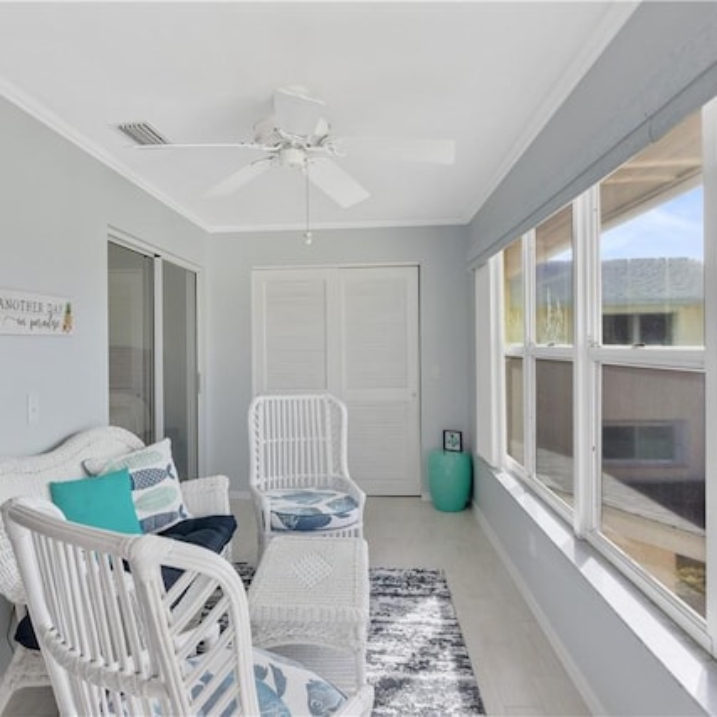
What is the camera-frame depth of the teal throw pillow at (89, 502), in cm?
207.2
